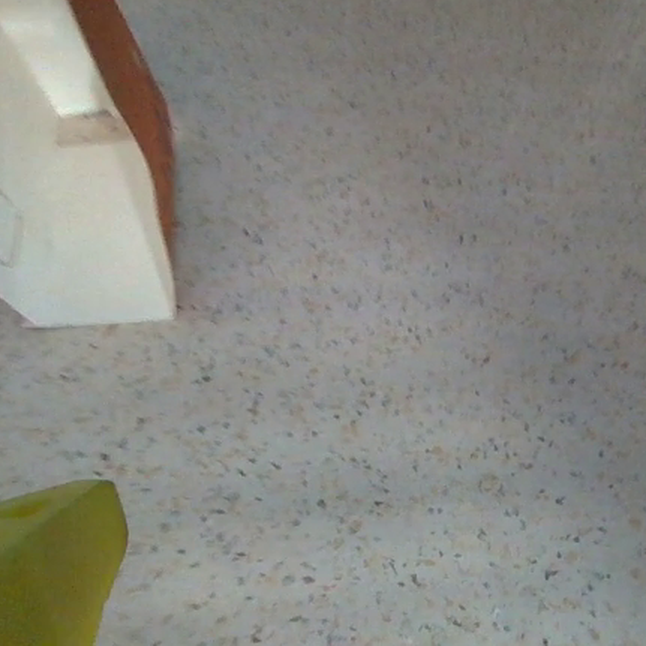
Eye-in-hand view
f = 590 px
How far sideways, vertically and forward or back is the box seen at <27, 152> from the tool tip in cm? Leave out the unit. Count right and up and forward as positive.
[-16.3, 1.6, 18.1]
